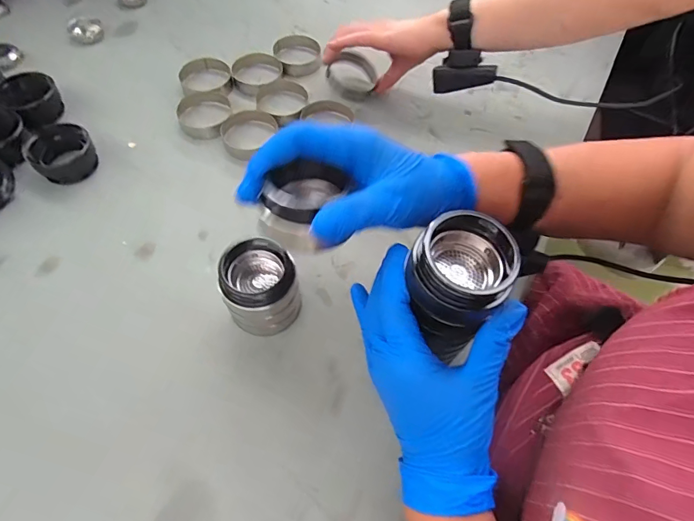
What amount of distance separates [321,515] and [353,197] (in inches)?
9.12

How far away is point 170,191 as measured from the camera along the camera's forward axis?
1.537 ft

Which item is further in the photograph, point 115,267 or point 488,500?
point 115,267

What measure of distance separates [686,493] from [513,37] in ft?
1.495

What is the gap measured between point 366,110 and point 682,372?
0.436 m

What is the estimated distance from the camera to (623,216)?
0.339 m

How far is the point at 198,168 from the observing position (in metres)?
0.489

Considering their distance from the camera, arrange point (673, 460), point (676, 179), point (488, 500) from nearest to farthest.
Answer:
1. point (673, 460)
2. point (488, 500)
3. point (676, 179)

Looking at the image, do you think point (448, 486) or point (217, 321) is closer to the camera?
point (448, 486)

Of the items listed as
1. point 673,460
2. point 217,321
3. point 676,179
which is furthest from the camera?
point 217,321

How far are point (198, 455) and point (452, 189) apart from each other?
0.278 meters

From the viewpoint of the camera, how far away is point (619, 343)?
0.259 metres

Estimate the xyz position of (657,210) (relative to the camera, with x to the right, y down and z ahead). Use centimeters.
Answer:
(24.0, -3.8, 32.9)

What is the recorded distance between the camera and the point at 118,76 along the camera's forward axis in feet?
1.827

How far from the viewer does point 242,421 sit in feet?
1.140

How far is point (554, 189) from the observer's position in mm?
315

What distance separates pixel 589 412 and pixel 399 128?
399 millimetres

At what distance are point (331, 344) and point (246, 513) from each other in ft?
0.466

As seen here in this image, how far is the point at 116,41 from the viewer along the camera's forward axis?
0.598m

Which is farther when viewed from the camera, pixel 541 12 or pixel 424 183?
pixel 541 12

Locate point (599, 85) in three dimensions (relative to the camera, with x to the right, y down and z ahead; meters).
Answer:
(0.383, -0.265, 0.646)

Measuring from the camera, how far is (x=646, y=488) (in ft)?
0.609

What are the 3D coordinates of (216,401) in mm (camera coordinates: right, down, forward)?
(-110, 118, 356)
